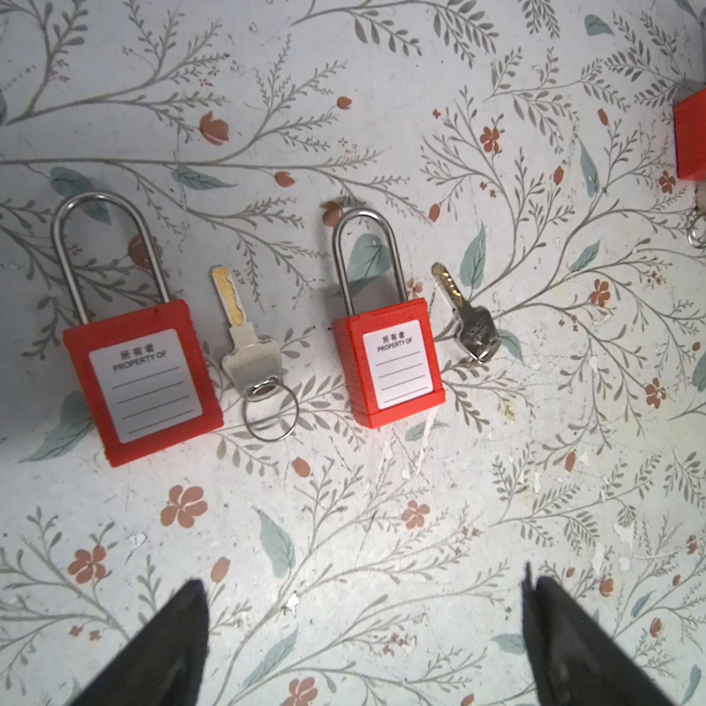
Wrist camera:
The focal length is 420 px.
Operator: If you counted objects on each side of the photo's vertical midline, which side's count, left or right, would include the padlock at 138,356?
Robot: left
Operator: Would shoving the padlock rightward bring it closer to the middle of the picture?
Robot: yes
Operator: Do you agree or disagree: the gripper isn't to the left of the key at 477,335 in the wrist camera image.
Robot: disagree
